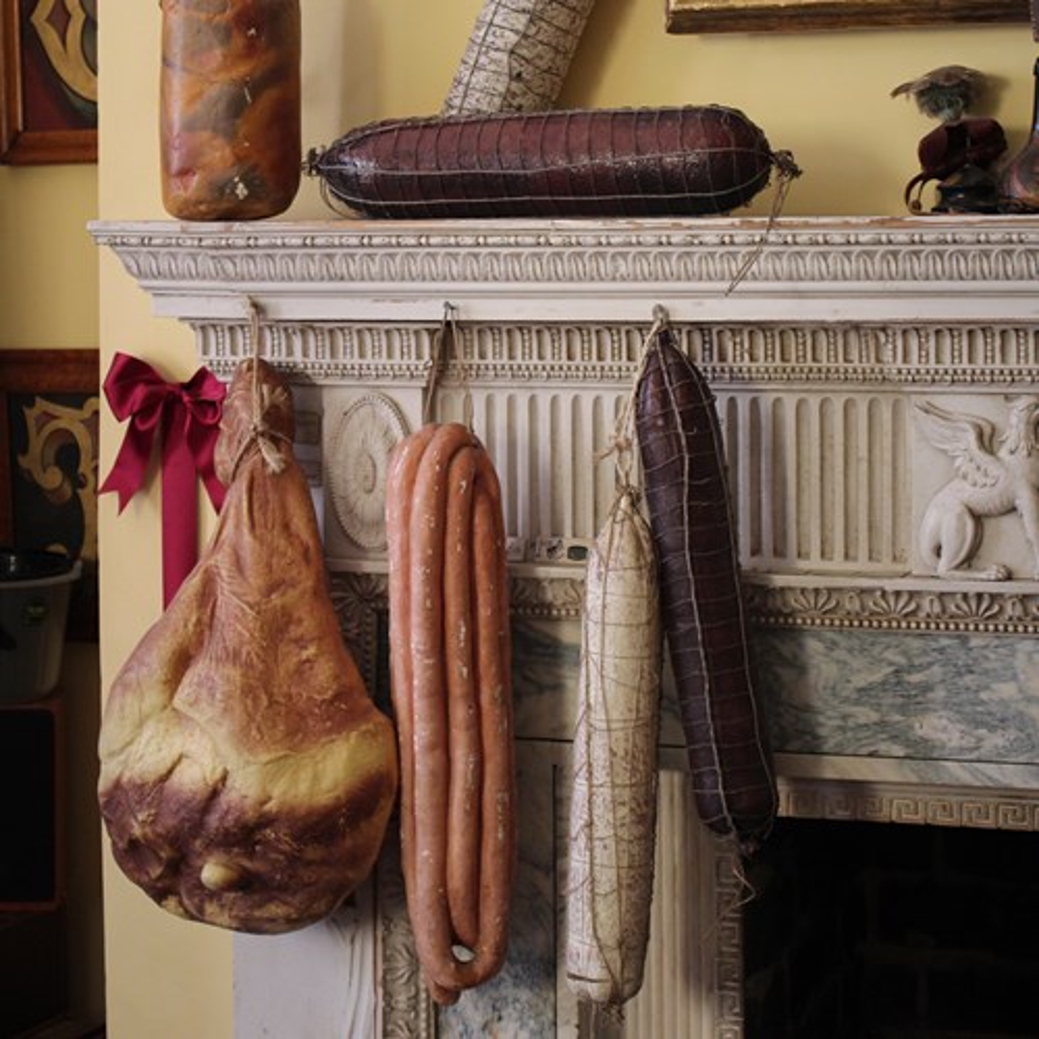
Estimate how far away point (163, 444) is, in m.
3.754
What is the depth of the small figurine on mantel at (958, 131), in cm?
337.3
